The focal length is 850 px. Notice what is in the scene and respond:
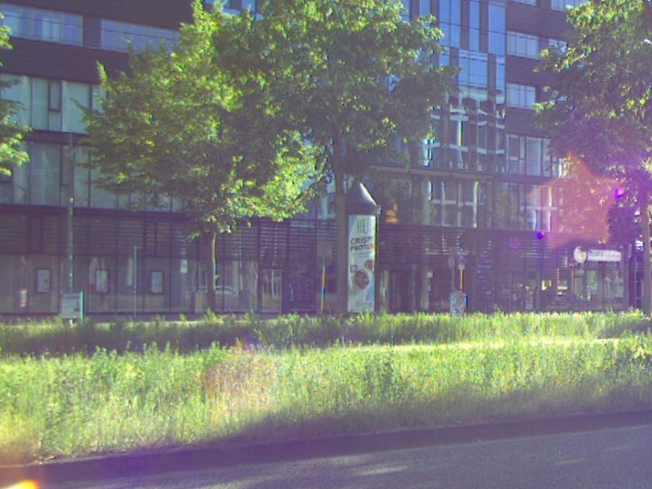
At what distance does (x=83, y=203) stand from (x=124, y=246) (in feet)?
9.05

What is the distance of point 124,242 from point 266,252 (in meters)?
7.17

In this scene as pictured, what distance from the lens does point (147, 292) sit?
4466cm

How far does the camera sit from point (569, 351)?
1014cm

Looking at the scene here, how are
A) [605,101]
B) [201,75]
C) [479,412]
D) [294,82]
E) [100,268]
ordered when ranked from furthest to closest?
[100,268], [201,75], [294,82], [605,101], [479,412]

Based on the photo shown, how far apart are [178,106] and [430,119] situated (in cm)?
1173

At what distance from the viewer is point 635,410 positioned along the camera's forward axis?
8.62 m

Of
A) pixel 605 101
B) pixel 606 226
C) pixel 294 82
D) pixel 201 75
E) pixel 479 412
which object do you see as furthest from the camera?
pixel 606 226

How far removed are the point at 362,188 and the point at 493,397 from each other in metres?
23.2

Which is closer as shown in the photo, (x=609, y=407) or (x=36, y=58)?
(x=609, y=407)

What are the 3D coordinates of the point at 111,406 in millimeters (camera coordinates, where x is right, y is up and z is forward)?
(-1786, -1321, 7482)

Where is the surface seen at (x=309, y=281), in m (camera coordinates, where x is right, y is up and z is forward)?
(-0.77, -1.96, 47.45)

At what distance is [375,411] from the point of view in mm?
7861

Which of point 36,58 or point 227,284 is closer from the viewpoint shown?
point 36,58

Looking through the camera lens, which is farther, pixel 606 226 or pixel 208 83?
pixel 606 226

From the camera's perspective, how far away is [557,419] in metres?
8.26

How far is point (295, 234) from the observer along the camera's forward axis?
1856 inches

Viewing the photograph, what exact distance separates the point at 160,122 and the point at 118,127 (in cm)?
151

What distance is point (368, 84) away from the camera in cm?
2059

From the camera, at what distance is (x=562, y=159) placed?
27113 millimetres

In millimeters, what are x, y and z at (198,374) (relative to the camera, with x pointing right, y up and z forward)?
(-1234, -1234, 8609)

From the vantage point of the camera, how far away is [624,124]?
22477 millimetres

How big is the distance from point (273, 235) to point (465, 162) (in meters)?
11.8
